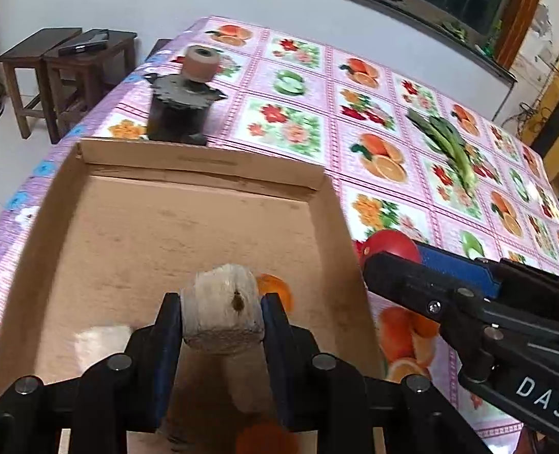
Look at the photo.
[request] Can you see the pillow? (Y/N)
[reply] N
[request] Could you estimate how far the point at 326,102 is from the camera?
[reply] Roughly 16.8in
[request] Any cardboard box in view? (Y/N)
[reply] Y
